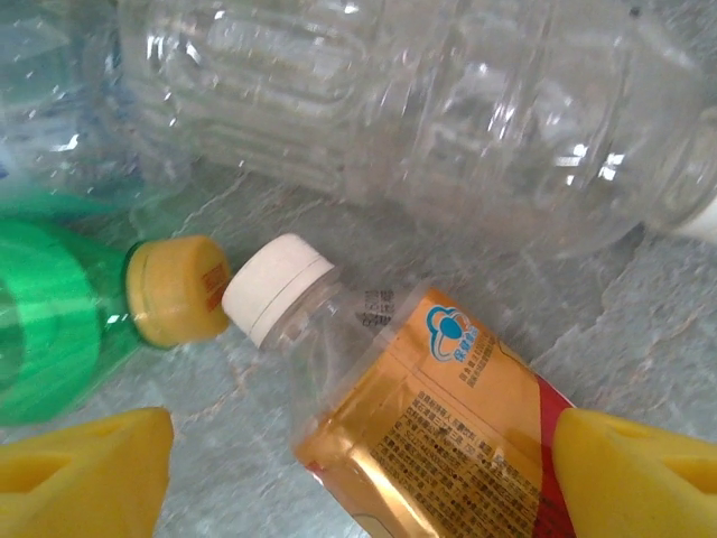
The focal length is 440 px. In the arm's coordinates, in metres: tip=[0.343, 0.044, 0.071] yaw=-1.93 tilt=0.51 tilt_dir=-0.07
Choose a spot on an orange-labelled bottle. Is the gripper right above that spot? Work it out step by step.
Orange-labelled bottle: at (448, 416)
Going straight down, the gripper lands at: (364, 430)
Error right in the image ≈ 0.017 m
Error up in the image ≈ 0.003 m
Image right, in the arm's axes = (cos(yaw), sin(yaw)) = (cos(-1.93), sin(-1.93)) = (-0.352, -0.936)
Image up, in the arm's axes = (-sin(yaw), cos(yaw)) = (0.936, -0.352)
Move = error right × image right + error up × image up = 0.017 × (-0.352, -0.936) + 0.003 × (0.936, -0.352) = (-0.003, -0.017) m
Goal = tip + move = (0.343, 0.044) + (-0.003, -0.017) = (0.340, 0.027) m
Distance to move = √((-0.003)² + (-0.017)²) = 0.017 m
Lined up (within 0.02 m)? 0.017 < 0.02, so yes
